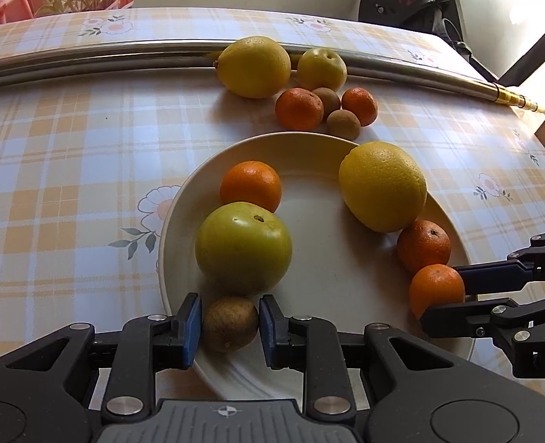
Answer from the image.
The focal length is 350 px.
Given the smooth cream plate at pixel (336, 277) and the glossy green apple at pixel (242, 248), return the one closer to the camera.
The glossy green apple is closer.
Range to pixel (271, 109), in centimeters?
29.5 centimeters from the camera.
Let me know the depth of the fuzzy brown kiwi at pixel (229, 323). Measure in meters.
0.137 meters or so.
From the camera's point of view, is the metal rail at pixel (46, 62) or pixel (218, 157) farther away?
Looks like the metal rail at pixel (46, 62).
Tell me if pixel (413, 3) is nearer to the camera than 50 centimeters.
No
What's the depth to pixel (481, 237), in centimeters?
Roughly 27.2 centimeters.
